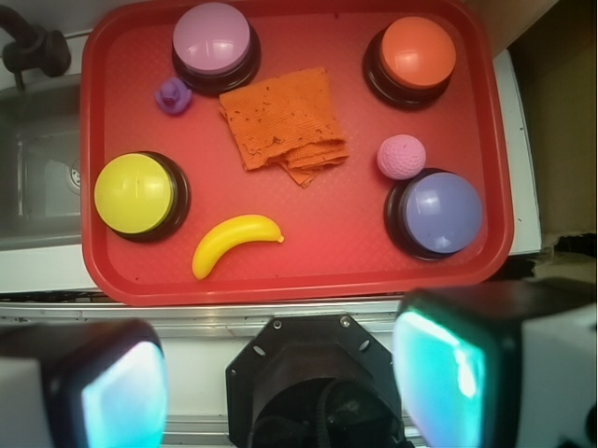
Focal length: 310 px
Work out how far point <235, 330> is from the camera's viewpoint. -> approx. 29.9cm
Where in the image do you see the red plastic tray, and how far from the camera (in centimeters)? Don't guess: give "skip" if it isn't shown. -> <309, 257>, 30.0cm
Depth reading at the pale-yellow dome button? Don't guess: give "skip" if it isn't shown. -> approx. 26.3cm
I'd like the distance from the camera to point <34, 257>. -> approx. 30.5cm
